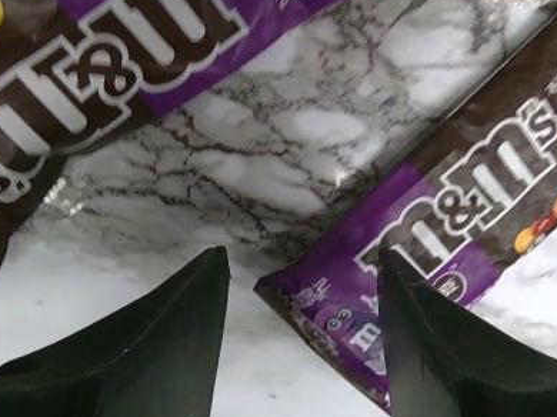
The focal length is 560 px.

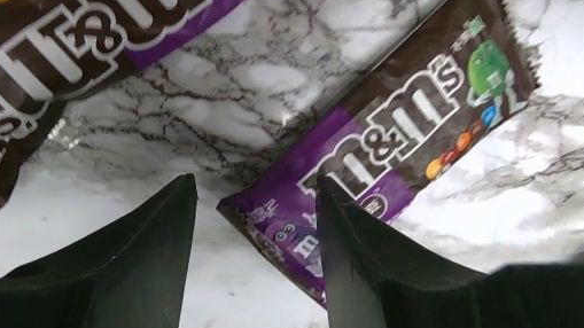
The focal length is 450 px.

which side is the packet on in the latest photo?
right

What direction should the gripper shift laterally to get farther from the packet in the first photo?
left

